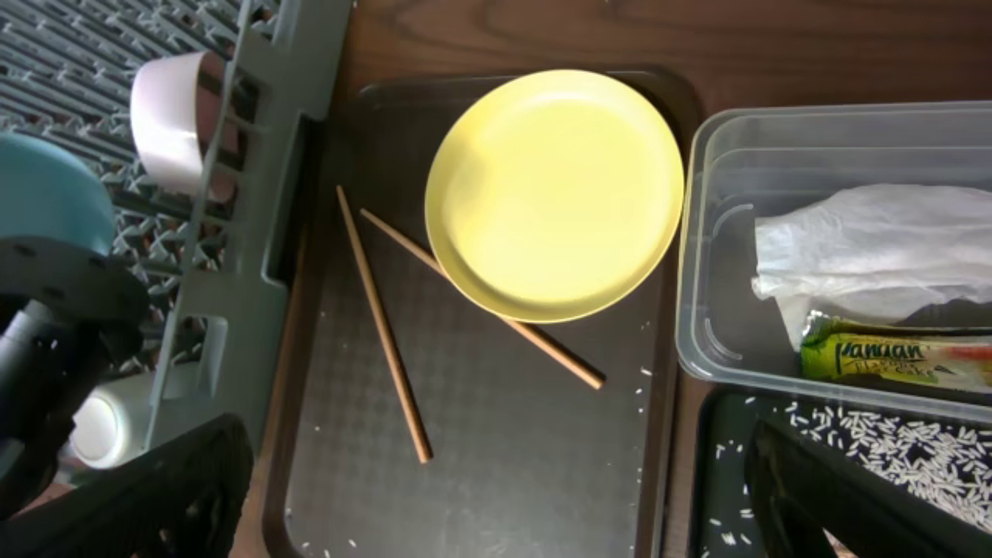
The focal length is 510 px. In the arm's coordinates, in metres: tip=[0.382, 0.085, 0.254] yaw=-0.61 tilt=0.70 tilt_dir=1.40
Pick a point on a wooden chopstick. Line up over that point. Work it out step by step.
Wooden chopstick: pixel (524, 330)
Going straight down, the gripper lands at: (621, 401)
Error right in the image ≈ -0.065 m
Error up in the image ≈ 0.047 m
Image right, in the arm's axes = (cos(yaw), sin(yaw)) = (cos(-0.61), sin(-0.61)) = (0.820, -0.573)
Image up, in the arm's axes = (-sin(yaw), cos(yaw)) = (0.573, 0.820)
Move = error right × image right + error up × image up = -0.065 × (0.820, -0.573) + 0.047 × (0.573, 0.820) = (-0.026, 0.076) m
Goal = tip + move = (0.382, 0.085) + (-0.026, 0.076) = (0.356, 0.161) m
Distance to move = √((-0.026)² + 0.076²) = 0.080 m
Lined up before the move (within 0.02 m)? 0.080 ≥ 0.02, so no
